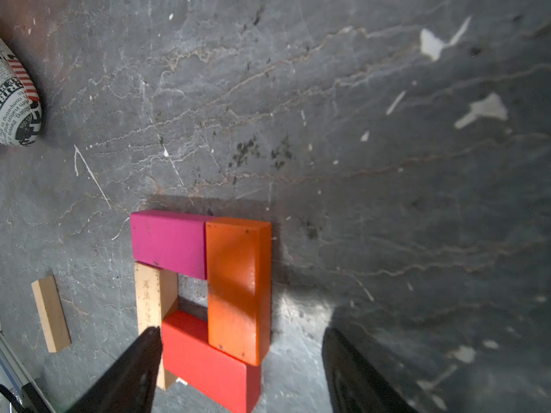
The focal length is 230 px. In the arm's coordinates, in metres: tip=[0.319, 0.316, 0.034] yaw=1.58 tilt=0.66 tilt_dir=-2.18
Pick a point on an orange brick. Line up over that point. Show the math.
Orange brick: at (237, 238)
Where the gripper would land: (257, 327)
Gap right in the picture ≈ -0.009 m
Gap up in the picture ≈ 0.037 m
Picture right, in the arm's axes = (cos(yaw), sin(yaw)) = (cos(1.58), sin(1.58)) = (-0.009, 1.000)
Picture up, in the arm's axes = (-sin(yaw), cos(yaw)) = (-1.000, -0.009)
Move = gap right · picture right + gap up · picture up = -0.009 · (-0.009, 1.000) + 0.037 · (-1.000, -0.009) = (-0.037, -0.009) m
Goal = tip + move = (0.319, 0.316) + (-0.037, -0.009) = (0.282, 0.307) m
Length of the move = √((-0.037)² + (-0.009)²) = 0.038 m
Already lined up (within 0.02 m)? 0.038 ≥ 0.02, so no
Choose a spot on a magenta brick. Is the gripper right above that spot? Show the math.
Magenta brick: at (166, 234)
Where the gripper would land: (257, 327)
Gap right in the picture ≈ -0.056 m
Gap up in the picture ≈ 0.034 m
Picture right, in the arm's axes = (cos(yaw), sin(yaw)) = (cos(1.58), sin(1.58)) = (-0.009, 1.000)
Picture up, in the arm's axes = (-sin(yaw), cos(yaw)) = (-1.000, -0.009)
Move = gap right · picture right + gap up · picture up = -0.056 · (-0.009, 1.000) + 0.034 · (-1.000, -0.009) = (-0.033, -0.056) m
Goal = tip + move = (0.319, 0.316) + (-0.033, -0.056) = (0.286, 0.260) m
Length of the move = √((-0.033)² + (-0.056)²) = 0.065 m
Lined up (within 0.02 m)? 0.065 ≥ 0.02, so no
